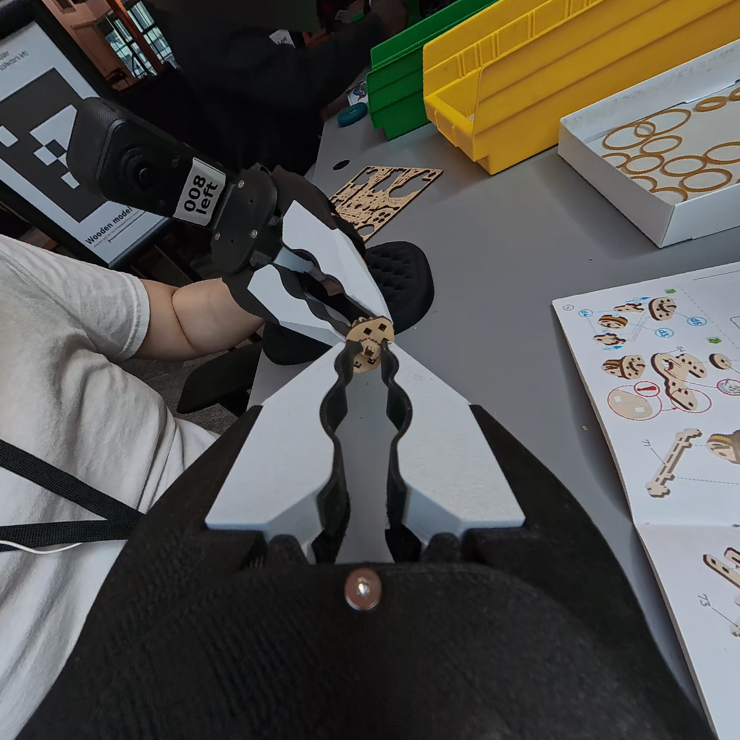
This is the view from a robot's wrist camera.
Judging by depth only, is the white tray seen at (609, 191) nearer to the viewer than the spot at (384, 167)? (Y/N)
Y
Judging by depth only, is the open instruction booklet seen at (662, 381) nearer to the viewer than the punched wooden sheet seen at (379, 191)? (Y/N)
Y
Judging by depth only, is the green bin seen at (395, 78) nearer to the viewer than the spot at (287, 418)? (Y/N)
N
